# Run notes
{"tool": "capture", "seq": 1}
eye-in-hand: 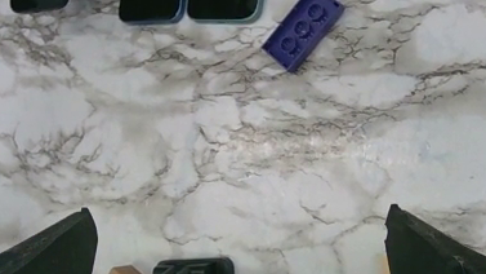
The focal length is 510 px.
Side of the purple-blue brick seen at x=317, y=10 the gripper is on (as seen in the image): left
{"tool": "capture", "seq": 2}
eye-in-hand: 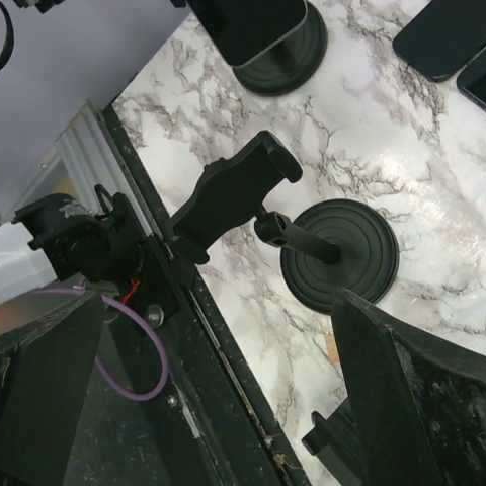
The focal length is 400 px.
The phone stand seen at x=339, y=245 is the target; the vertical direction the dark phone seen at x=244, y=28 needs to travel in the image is down.
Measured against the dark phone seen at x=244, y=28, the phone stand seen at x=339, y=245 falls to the right in the image.
